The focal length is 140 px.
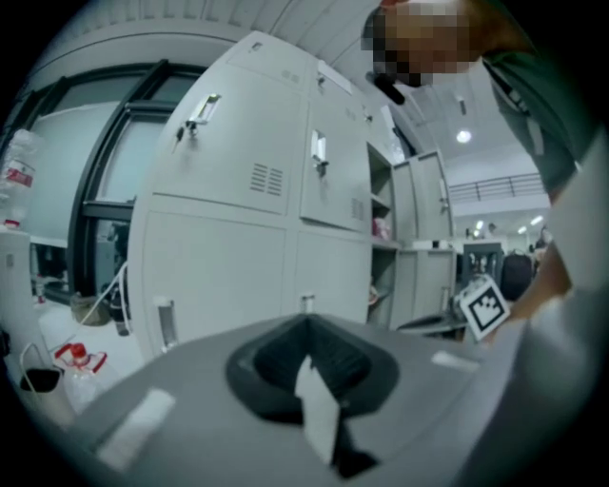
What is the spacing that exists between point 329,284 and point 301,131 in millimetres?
421

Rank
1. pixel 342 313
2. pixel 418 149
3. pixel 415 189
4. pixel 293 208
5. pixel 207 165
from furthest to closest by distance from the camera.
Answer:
pixel 418 149 → pixel 415 189 → pixel 342 313 → pixel 293 208 → pixel 207 165

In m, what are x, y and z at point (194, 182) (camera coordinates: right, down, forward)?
(-0.197, -0.111, 0.207)

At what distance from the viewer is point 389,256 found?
25.27 inches

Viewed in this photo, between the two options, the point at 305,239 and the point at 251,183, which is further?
the point at 305,239

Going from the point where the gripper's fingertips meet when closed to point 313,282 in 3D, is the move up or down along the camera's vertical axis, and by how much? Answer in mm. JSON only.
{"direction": "down", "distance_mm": 40}

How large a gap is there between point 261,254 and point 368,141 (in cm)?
64.9

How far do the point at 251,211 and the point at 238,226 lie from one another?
1.56 inches

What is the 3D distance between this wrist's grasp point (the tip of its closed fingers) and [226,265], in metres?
0.197

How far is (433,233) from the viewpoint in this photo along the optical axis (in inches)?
17.99

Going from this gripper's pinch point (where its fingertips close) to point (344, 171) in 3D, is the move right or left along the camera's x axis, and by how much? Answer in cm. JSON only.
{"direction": "right", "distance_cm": 11.7}

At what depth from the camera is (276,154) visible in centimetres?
29.2

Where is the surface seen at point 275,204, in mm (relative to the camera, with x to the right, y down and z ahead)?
(-62, -83, 291)

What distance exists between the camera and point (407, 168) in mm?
549

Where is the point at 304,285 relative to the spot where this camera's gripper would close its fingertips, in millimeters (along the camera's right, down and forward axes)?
(-8, 43, 214)

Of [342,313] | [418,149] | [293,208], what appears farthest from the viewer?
[418,149]

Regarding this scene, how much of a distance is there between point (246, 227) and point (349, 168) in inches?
14.77

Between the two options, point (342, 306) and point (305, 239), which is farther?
point (342, 306)

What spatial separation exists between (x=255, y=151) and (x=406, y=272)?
0.695m

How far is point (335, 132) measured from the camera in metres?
0.404

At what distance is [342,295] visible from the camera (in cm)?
39.0

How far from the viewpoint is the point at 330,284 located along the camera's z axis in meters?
0.367

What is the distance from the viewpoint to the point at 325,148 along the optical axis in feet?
1.222

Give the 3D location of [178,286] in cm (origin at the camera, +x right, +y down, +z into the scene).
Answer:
(-21.4, 7.2, 19.1)

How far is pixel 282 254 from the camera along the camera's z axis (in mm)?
297

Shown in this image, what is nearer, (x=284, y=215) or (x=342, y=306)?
(x=284, y=215)

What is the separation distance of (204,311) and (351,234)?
40.8cm
